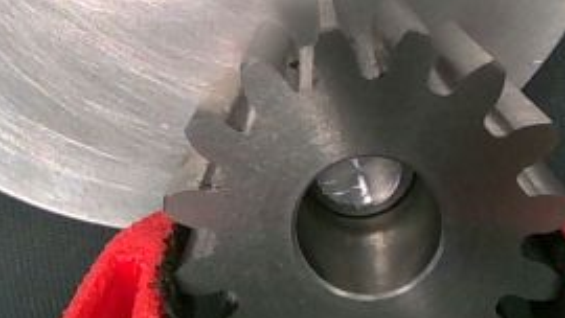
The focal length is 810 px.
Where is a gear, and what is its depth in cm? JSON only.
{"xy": [363, 216], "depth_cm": 9.4}
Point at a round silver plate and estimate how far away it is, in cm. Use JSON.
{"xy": [53, 61], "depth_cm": 12.5}
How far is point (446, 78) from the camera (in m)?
0.08
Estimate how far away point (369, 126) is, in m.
0.08
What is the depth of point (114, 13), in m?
0.12
